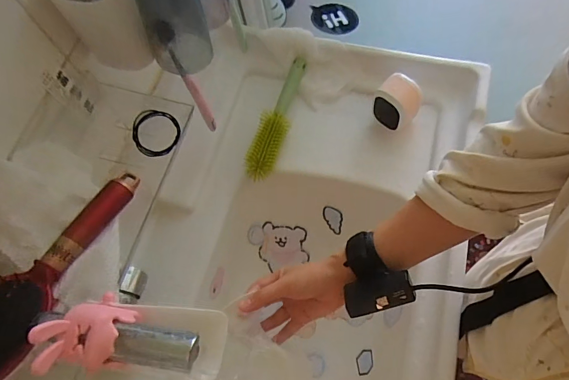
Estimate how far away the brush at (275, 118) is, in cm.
59.6
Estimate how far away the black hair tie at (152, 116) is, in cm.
44.1
